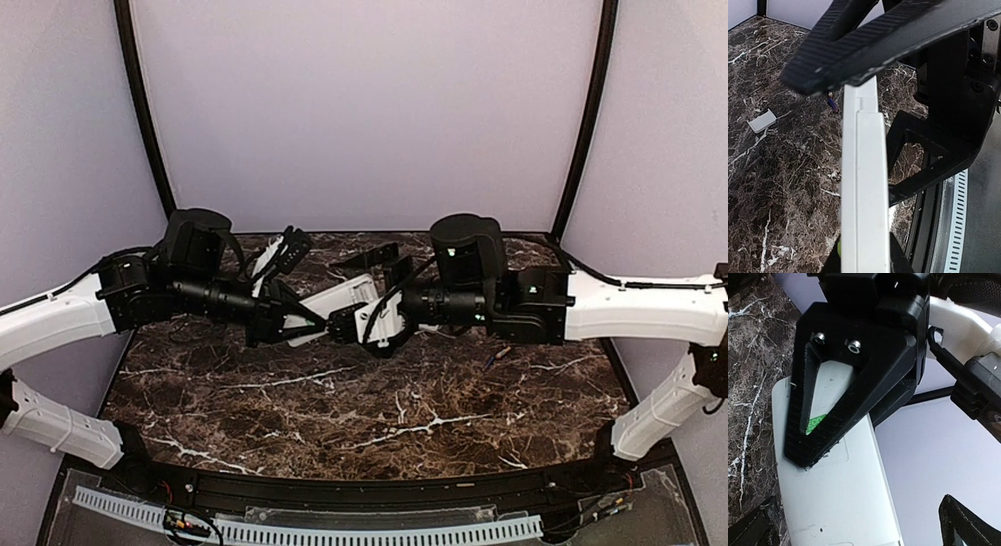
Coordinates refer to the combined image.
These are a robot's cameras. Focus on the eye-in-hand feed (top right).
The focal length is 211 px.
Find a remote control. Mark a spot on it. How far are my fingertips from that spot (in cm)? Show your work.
Where the fingertips would meet: pixel (866, 241), depth ≈ 9.2 cm
Remote control: pixel (864, 184), depth ≈ 6.6 cm
Forward = object depth - fingertip depth = 6.6 - 9.2 = -2.6 cm
Right of the fingertips ≈ -0.2 cm
Down from the fingertips ≈ -3.7 cm
Distance = sqrt(forward^2 + right^2 + down^2) = sqrt((-2.6)^2 + (-0.2)^2 + (-3.7)^2) = 4.5 cm
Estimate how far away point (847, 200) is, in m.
0.064
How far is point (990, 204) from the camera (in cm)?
42.6
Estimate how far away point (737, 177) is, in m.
0.326
